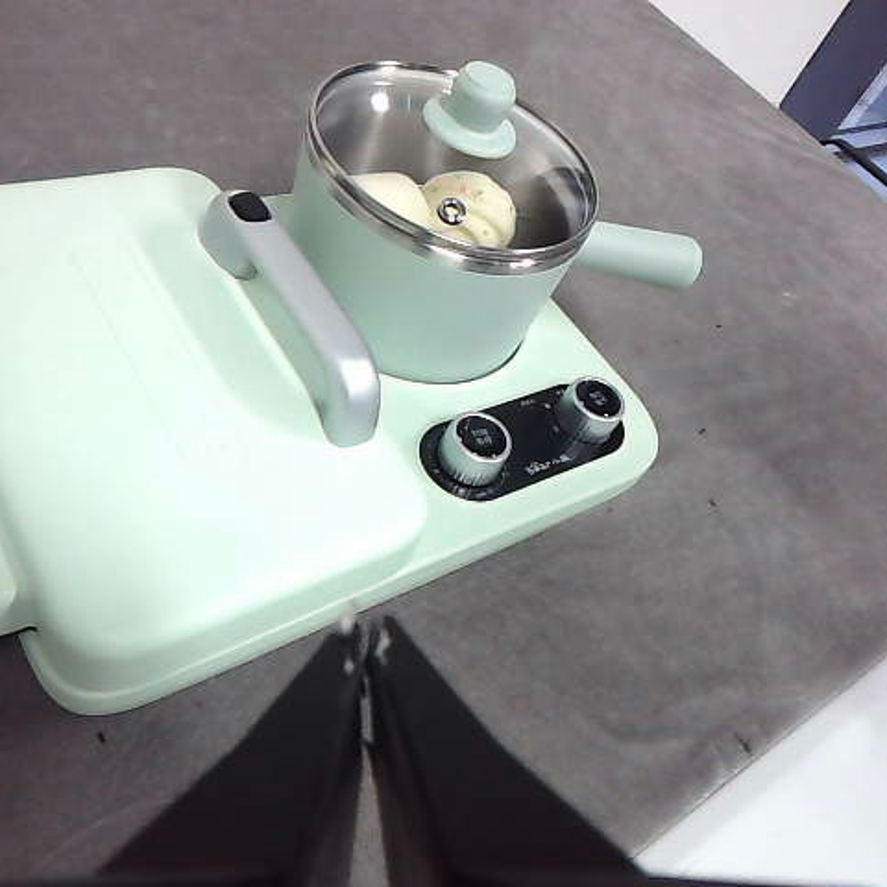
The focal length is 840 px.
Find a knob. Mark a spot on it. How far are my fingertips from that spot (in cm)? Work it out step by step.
Where the fingertips would meet: at (373, 645), depth ≈ 12.3 cm
Knob: at (472, 106), depth ≈ 40.0 cm
Ahead = object depth - fingertip depth = 40.0 - 12.3 = 27.7 cm
Right of the fingertips ≈ 4.9 cm
Down from the fingertips ≈ -19.1 cm
Total distance = √(ahead² + right² + down²) = √(27.7² + 4.9² + (-19.1)²) = 34.0 cm
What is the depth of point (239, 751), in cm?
8.5
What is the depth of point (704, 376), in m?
0.619
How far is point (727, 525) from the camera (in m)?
0.531
